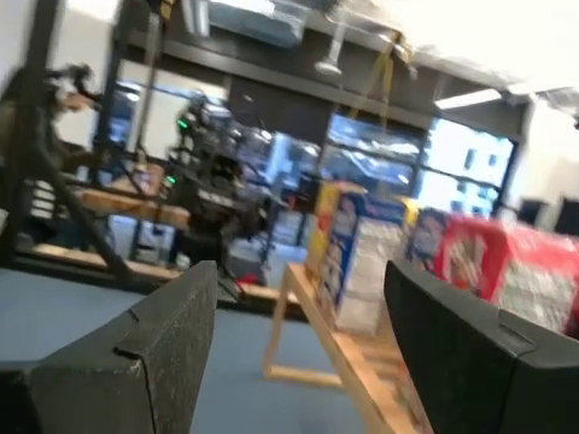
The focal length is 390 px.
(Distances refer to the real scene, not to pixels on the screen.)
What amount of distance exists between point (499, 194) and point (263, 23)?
2.899 m

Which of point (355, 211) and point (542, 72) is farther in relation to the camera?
point (542, 72)

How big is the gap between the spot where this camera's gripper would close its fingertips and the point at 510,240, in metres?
0.157

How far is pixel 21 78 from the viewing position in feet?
2.184

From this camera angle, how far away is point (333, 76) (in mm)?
3715

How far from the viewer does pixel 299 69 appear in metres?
3.664

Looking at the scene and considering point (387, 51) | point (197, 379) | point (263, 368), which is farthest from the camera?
point (387, 51)

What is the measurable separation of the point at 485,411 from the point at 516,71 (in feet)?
13.954

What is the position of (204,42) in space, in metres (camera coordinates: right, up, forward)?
(-0.780, 1.595, 3.518)

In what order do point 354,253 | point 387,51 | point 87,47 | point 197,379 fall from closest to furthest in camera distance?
point 197,379 < point 354,253 < point 87,47 < point 387,51

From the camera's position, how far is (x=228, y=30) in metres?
3.529

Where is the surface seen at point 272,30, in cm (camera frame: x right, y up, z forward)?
(-15.8, 165.3, 343.6)

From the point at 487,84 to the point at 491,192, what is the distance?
3.535ft

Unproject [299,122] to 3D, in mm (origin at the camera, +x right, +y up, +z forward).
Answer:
(93, 905, 3734)

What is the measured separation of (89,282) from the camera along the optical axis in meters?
0.731

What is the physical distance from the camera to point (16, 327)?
1.738 feet

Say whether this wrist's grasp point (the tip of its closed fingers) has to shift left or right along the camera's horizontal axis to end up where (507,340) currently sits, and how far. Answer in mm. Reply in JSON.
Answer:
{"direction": "right", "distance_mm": 30}

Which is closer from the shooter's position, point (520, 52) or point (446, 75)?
point (520, 52)

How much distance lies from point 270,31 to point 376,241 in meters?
3.499

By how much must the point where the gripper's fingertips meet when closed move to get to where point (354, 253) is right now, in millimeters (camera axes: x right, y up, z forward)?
(55, -17, 266)

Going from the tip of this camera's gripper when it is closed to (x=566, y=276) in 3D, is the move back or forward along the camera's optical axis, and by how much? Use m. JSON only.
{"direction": "forward", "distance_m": 0.110}

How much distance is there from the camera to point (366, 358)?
32.6 centimetres

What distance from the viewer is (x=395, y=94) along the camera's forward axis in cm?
382.1

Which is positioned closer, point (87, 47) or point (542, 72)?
point (87, 47)

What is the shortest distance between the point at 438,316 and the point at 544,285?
176 mm

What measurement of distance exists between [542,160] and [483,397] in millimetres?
4565

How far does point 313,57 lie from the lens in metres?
3.662
